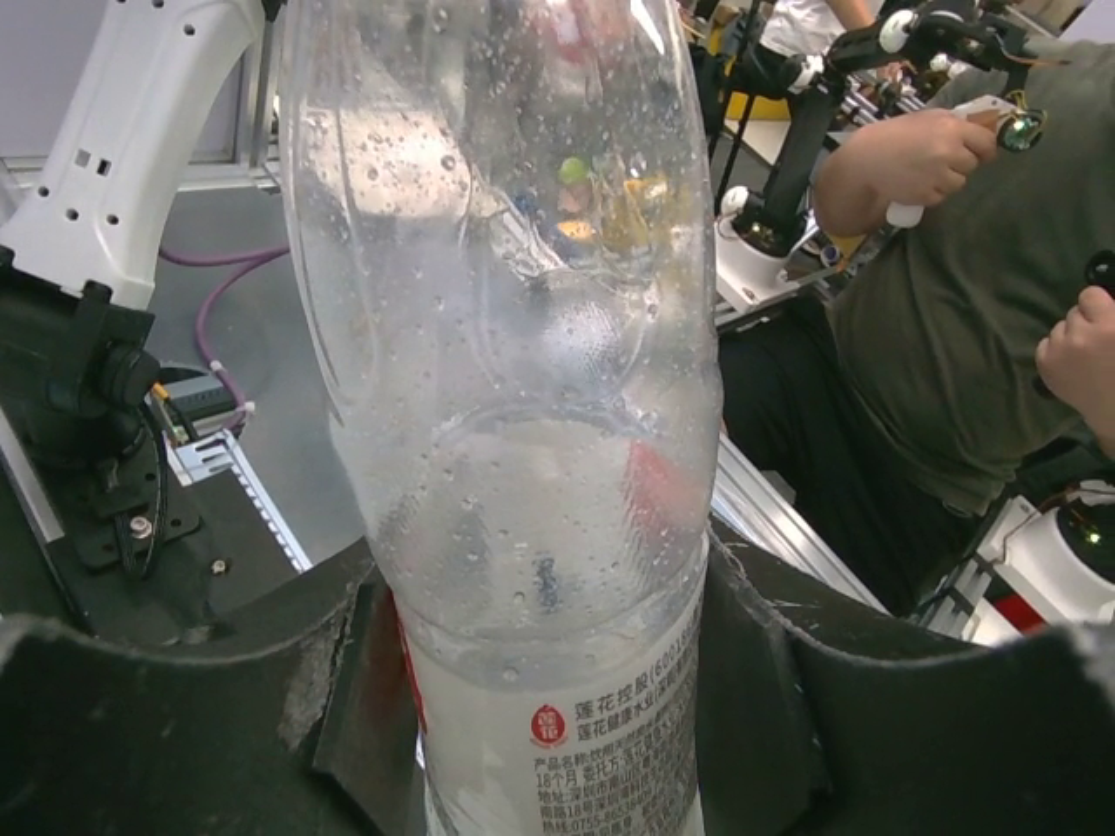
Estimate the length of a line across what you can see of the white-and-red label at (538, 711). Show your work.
True size: about 4.0 cm
Edges: (426, 712), (692, 710)
Size in pixels = sqrt((692 - 426)^2 + (712 - 710)^2) = 266 px
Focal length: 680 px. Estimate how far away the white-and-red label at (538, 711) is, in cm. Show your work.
Depth = focal length * true size / size in pixels = 680 * 4.0 / 266 = 10.2 cm
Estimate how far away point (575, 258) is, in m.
0.080
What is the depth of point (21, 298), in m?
0.354
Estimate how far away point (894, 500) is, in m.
0.934
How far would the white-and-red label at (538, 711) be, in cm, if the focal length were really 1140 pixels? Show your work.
Depth = focal length * true size / size in pixels = 1140 * 4.0 / 266 = 17.1 cm
